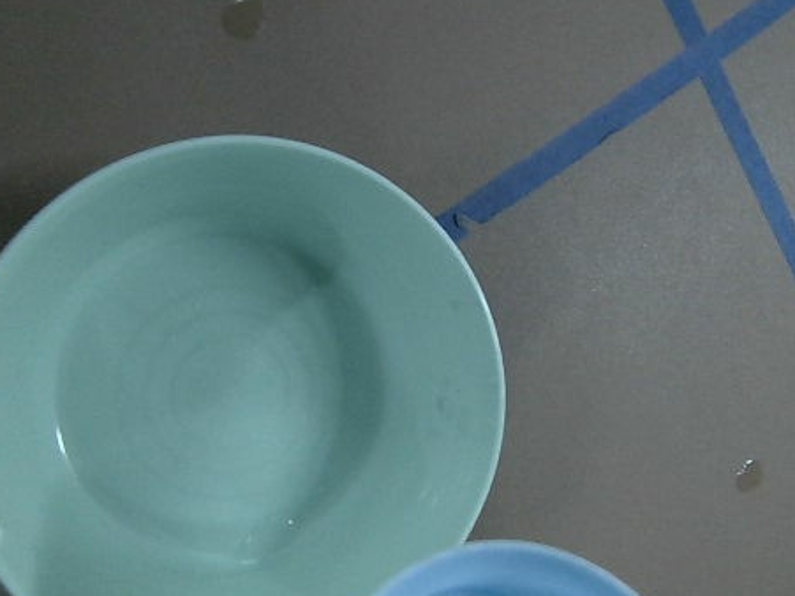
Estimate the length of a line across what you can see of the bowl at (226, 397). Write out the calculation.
Real size ≈ 12.0 cm
Edge pixels: (5, 587), (433, 219)
Apparent size = √((433 − 5)² + (587 − 219)²) = 564 px
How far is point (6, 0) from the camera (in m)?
0.197
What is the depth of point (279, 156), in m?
0.179
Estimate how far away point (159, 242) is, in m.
0.204
